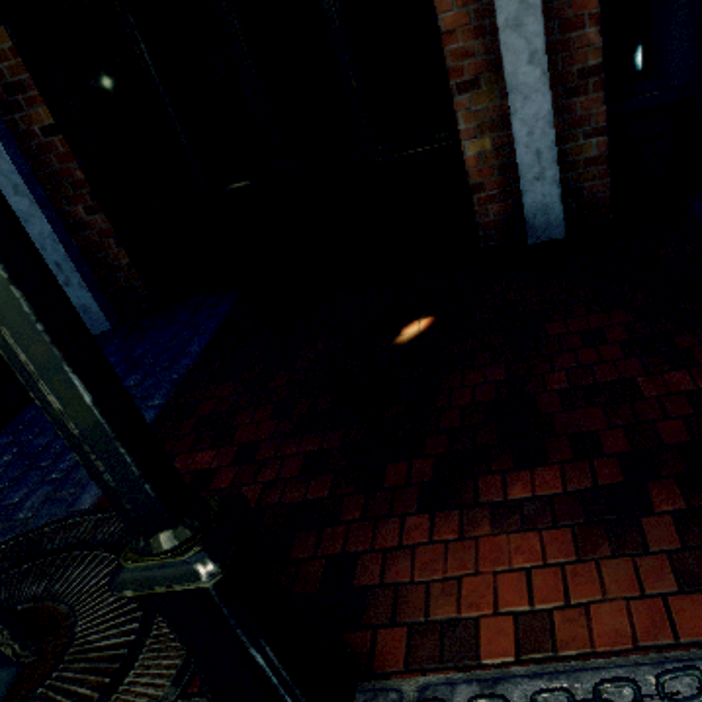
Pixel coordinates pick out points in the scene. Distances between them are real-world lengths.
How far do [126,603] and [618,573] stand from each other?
6.69 ft

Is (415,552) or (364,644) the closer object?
(364,644)

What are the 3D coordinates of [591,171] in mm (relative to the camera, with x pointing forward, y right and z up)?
(4844, 1857, 1337)

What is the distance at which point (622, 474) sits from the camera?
2.46 m

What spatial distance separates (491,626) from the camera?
201cm

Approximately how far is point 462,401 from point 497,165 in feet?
7.85

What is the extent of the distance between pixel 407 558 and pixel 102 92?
4634 millimetres

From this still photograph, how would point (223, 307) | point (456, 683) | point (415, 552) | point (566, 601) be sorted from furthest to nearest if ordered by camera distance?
point (223, 307)
point (415, 552)
point (566, 601)
point (456, 683)

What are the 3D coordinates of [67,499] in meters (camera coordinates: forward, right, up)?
(3.63, -1.54, -0.86)

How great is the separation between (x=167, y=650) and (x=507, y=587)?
4.36ft

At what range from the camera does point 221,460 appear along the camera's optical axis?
11.6ft

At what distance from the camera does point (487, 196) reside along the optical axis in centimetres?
507

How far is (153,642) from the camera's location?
2434 millimetres

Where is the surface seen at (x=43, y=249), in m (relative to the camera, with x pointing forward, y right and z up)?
(5.77, -2.45, 0.75)

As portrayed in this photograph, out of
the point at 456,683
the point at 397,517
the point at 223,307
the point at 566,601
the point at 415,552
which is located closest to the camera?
the point at 456,683

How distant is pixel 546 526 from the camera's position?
2345mm

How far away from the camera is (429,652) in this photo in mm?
2010

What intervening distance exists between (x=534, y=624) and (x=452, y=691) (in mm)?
370

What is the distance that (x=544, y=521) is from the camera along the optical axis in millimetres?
2372

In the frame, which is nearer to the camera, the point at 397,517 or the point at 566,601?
the point at 566,601

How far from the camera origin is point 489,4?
4.51m

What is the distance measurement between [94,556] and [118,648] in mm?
689
